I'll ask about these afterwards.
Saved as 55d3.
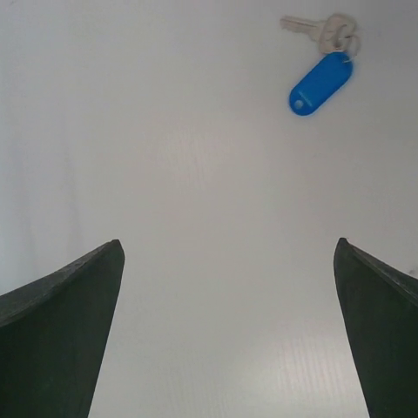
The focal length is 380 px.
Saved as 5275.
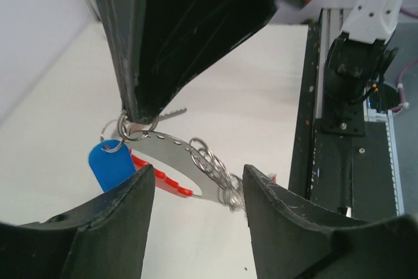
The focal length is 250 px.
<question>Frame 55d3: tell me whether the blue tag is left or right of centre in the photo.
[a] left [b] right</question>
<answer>[b]</answer>
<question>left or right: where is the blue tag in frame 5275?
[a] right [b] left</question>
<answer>[b]</answer>
